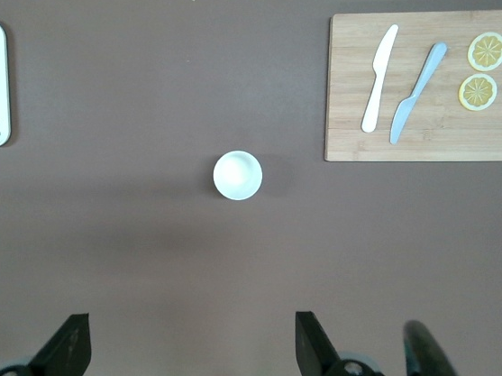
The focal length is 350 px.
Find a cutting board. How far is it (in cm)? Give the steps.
Position in the image: (442, 131)
Opposite edges: (413, 13), (413, 160)
Size in pixels = 160 - 13 = 147 px
Actual size ≈ 23.7 cm
Distance from the camera = focal length · actual size / size in pixels = 350 · 23.7 / 147 = 56.4 cm
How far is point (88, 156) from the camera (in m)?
0.628
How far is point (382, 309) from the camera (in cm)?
64.9
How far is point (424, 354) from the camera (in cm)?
11.8
